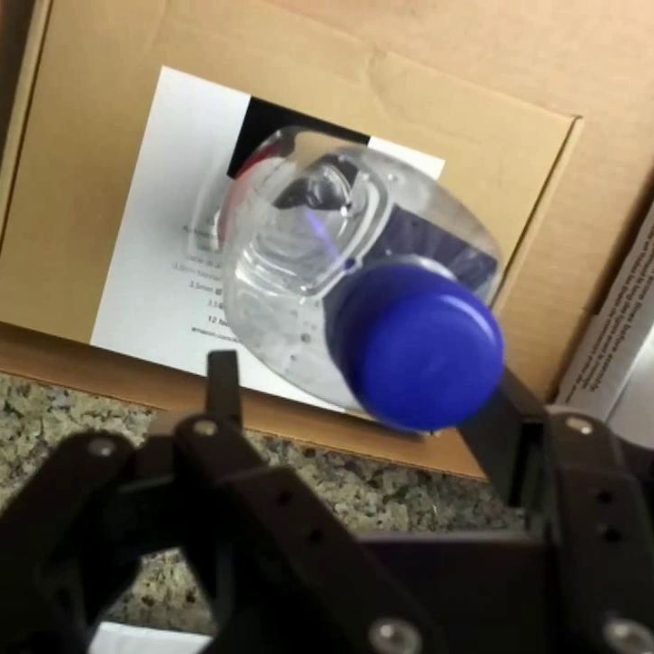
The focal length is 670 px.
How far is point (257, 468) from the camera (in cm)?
10.7
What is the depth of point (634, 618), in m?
0.072
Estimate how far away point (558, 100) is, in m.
0.309
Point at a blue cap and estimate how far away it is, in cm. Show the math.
Location: (414, 334)
Edges: (374, 268), (460, 422)
Apparent size = √((460 − 374)² + (422 − 268)²) = 176 px
Physical size ≈ 3.4 cm
Depth = focal length × physical size / apparent size = 670 × 3.4 / 176 = 12.9 cm
